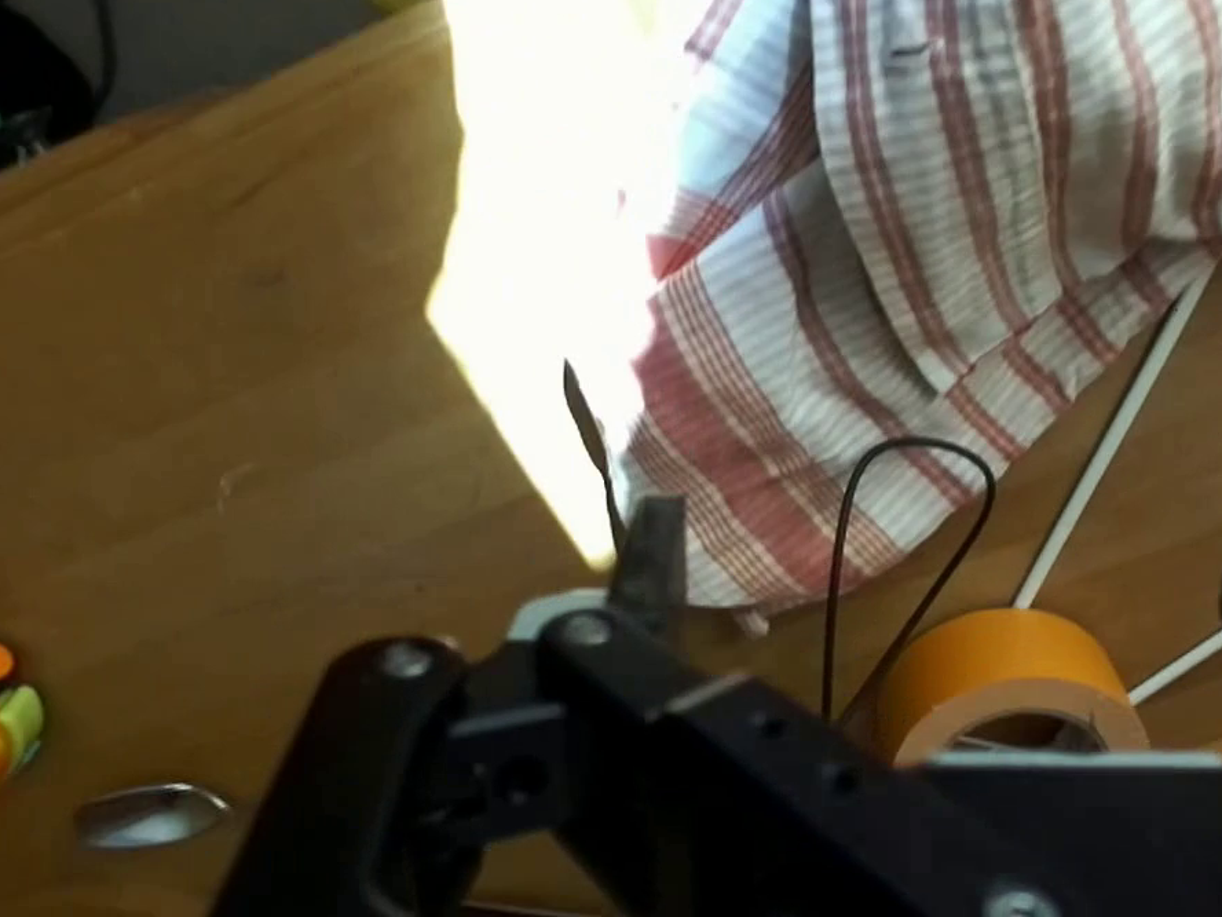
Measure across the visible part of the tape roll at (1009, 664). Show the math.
Physical size ≈ 10.8 cm
Edges: (878, 692), (1118, 676)
Size in pixels = √((1118 - 878)² + (692 - 676)²) = 241 px
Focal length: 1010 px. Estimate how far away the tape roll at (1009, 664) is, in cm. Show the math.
Depth = focal length × physical size / size in pixels = 1010 × 10.8 / 241 = 45.3 cm
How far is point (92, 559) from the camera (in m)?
0.45
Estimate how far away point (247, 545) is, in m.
0.45
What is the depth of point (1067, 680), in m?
0.43
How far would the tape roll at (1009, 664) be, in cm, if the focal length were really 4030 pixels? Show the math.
Depth = focal length × physical size / size in pixels = 4030 × 10.8 / 241 = 180.6 cm
